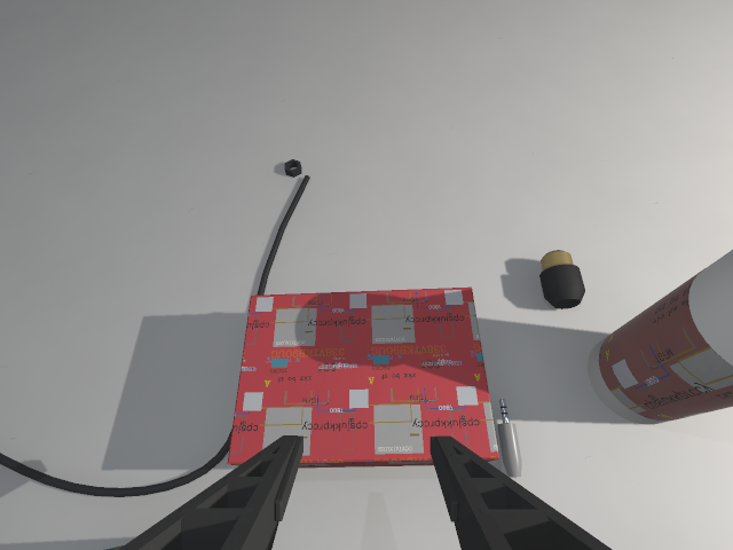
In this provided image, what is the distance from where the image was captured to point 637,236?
28.2 cm

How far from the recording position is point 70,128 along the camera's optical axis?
1.220 feet

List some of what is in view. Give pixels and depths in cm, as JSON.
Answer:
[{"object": "box", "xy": [363, 377], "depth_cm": 19.3}, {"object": "nut", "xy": [291, 165], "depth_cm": 33.0}, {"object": "plug", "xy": [509, 444], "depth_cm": 21.4}]

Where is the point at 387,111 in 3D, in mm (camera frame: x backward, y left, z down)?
(-359, -19, -150)

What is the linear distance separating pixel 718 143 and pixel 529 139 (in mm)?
150

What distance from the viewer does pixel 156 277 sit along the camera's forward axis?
0.944 ft

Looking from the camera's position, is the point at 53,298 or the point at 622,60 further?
the point at 622,60

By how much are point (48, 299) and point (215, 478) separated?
0.19 meters

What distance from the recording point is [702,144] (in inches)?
12.61

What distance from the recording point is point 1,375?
0.26 m

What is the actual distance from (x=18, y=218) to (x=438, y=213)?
0.34m

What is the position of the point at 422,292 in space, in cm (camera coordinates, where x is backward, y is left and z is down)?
(-21.3, -3.0, 1.0)

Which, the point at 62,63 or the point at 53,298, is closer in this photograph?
the point at 53,298

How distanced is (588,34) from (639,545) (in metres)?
0.44

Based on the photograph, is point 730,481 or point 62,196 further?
point 62,196

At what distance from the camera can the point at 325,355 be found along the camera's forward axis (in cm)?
19.9

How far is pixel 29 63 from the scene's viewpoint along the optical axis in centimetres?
42.7

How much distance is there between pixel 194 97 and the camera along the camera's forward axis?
38.4 cm
